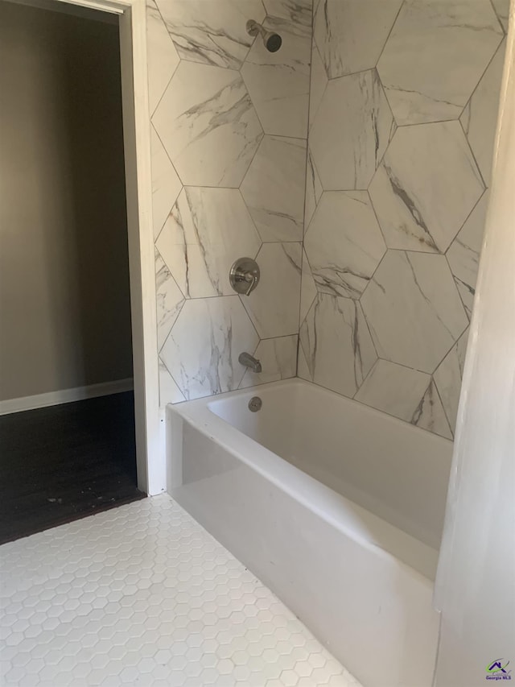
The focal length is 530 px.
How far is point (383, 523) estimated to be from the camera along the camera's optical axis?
138cm

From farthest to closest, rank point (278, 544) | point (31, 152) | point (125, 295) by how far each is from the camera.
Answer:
point (125, 295), point (31, 152), point (278, 544)

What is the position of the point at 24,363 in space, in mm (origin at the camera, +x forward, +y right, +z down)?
(3080, -1360, 117)

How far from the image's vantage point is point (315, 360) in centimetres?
240

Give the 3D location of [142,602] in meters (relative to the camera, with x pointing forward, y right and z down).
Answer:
(1.62, -0.35, 0.80)

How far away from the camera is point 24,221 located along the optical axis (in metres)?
2.94

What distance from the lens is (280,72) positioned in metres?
2.14

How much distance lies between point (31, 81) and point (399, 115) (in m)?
2.04

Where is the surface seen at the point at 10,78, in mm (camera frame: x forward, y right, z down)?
(2746, -1283, -1378)

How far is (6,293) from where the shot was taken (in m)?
2.95

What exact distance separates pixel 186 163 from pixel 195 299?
0.52 metres

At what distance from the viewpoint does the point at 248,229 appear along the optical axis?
2207 mm

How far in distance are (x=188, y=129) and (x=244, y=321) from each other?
800 millimetres

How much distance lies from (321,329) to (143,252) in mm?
852

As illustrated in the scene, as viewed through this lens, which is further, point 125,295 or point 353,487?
point 125,295

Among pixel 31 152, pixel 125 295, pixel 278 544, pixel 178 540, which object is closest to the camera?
pixel 278 544

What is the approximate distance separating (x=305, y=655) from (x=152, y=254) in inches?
55.2

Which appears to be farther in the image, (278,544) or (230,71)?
(230,71)

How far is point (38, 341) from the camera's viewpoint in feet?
10.2

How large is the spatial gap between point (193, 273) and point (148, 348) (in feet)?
1.14

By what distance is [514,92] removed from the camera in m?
0.80

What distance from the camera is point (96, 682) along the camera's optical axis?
135 centimetres
